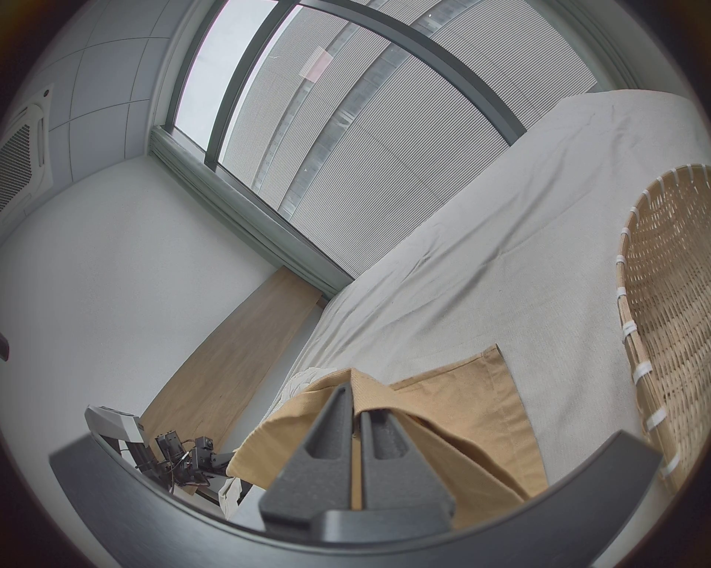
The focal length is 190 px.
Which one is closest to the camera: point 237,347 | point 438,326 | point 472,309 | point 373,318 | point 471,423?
point 471,423

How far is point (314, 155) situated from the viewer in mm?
1049

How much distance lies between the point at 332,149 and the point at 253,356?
50.73 inches

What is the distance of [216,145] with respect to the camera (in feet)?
3.628

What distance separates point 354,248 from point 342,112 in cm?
85.9

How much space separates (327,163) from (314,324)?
3.617 ft

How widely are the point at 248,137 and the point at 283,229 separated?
76.7cm

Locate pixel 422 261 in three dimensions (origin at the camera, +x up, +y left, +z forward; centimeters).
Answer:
(7.8, -22.5, 61.0)

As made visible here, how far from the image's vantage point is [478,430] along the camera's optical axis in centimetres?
15.2

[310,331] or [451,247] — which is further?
[310,331]

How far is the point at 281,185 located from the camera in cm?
123.5

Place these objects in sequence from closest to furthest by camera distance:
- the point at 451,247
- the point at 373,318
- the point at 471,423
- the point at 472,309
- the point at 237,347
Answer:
the point at 471,423 < the point at 472,309 < the point at 451,247 < the point at 373,318 < the point at 237,347

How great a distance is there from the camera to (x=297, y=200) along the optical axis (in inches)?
49.83

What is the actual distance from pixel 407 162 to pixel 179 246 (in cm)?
157.6

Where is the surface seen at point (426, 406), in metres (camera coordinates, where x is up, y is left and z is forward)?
(-0.175, -0.102, 0.236)

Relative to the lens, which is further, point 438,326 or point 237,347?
point 237,347

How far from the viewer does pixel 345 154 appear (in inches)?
39.34

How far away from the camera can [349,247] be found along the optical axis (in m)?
1.340

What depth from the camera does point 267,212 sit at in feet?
4.329

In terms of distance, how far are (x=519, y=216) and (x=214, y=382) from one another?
131.8cm

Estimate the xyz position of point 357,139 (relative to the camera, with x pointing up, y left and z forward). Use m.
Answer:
(0.826, -0.016, 0.930)

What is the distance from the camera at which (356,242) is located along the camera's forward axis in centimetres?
129.7
